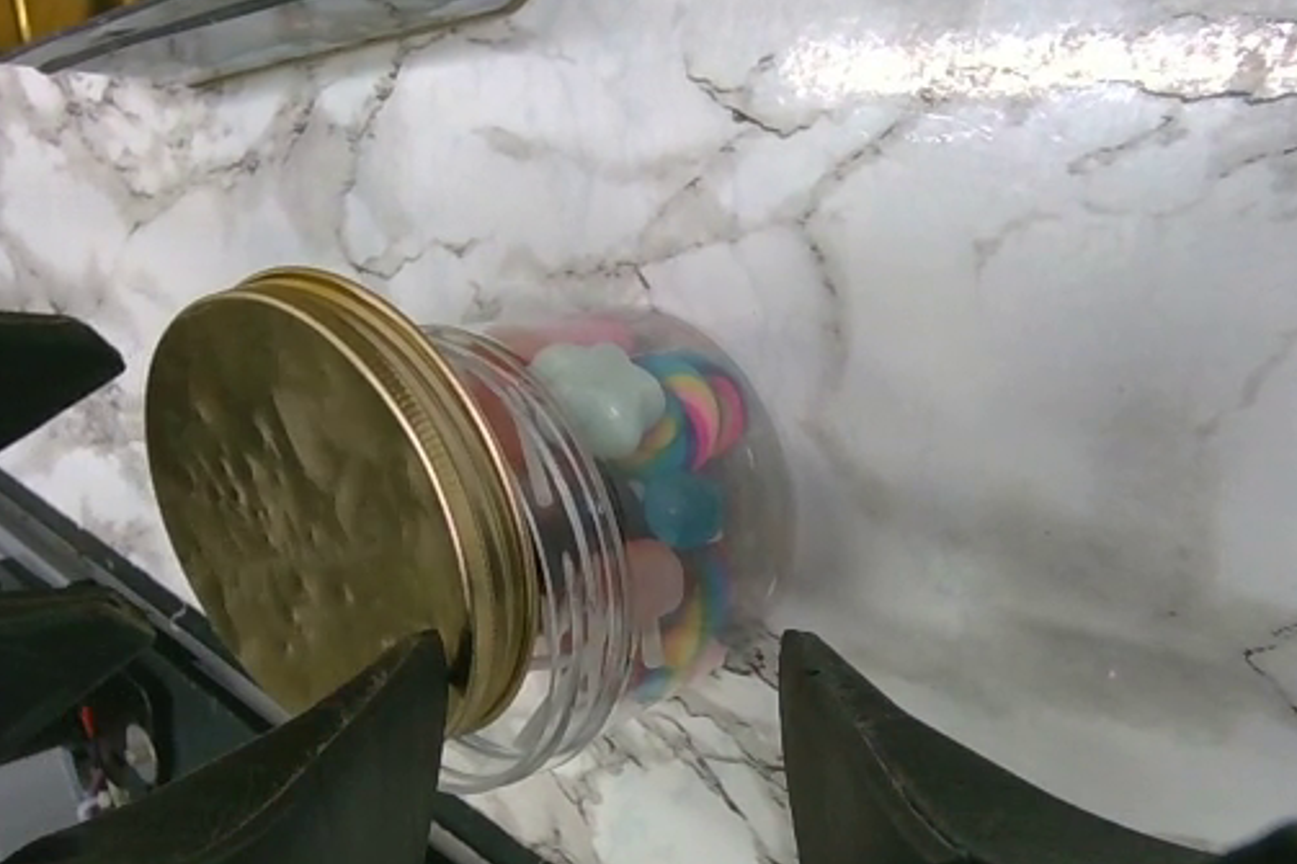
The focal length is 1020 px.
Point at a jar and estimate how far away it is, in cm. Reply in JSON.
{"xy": [555, 493], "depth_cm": 15.1}
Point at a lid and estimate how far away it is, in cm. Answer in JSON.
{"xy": [344, 519], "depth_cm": 15.7}
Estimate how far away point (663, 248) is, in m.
0.202
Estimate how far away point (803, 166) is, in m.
0.178
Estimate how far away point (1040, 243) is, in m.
0.154
